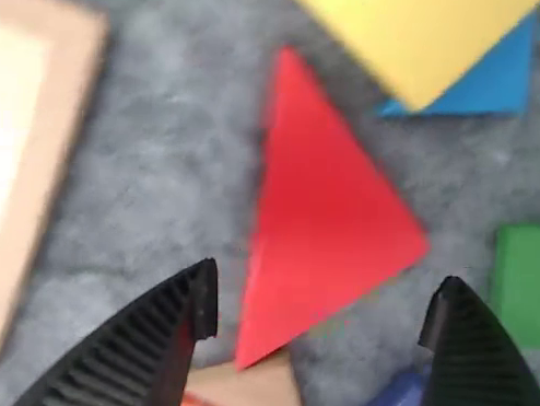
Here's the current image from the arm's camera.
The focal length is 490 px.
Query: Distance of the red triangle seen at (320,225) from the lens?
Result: 14 cm
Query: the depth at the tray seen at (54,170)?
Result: 13 cm
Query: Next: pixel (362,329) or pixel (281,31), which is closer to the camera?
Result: pixel (281,31)
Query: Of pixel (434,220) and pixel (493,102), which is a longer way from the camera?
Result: pixel (434,220)
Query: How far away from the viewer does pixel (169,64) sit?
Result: 12 cm
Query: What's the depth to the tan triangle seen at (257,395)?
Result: 15 cm
